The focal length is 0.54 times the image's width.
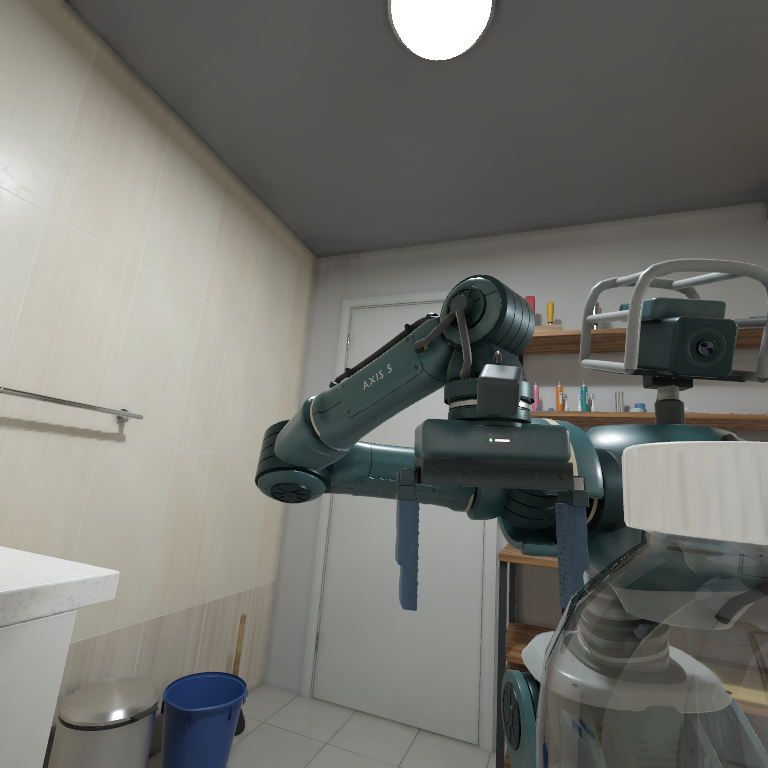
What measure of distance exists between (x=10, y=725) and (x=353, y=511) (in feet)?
6.185

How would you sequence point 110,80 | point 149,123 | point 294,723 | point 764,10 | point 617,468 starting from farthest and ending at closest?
point 294,723, point 149,123, point 110,80, point 764,10, point 617,468

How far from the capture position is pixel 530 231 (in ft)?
7.325

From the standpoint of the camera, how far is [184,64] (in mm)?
1467

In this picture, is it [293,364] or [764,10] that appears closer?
[764,10]

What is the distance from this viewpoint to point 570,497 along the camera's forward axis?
0.323 metres

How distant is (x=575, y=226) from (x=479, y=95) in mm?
935

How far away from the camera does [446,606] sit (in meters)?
1.949

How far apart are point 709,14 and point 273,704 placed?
9.720 ft

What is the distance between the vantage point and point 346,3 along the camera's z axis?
1.239m

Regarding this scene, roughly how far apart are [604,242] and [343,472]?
6.829 ft

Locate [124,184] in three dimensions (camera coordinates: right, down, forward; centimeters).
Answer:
(-88.4, -67.9, 147.3)

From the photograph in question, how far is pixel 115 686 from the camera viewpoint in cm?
125.4

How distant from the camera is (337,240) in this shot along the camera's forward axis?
2.468 metres

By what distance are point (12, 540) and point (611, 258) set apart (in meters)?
2.481

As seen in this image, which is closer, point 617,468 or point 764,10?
point 617,468

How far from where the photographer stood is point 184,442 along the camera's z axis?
5.599 feet

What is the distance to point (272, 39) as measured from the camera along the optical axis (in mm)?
1358

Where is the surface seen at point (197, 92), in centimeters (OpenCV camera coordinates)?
(-67.8, -105.9, 157.2)

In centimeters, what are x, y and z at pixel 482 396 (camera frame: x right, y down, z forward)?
(5.8, 0.7, 25.7)

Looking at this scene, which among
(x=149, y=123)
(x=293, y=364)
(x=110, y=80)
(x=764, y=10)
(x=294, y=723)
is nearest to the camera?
(x=764, y=10)

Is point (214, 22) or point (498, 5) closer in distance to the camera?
point (498, 5)

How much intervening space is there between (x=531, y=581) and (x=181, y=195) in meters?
2.140
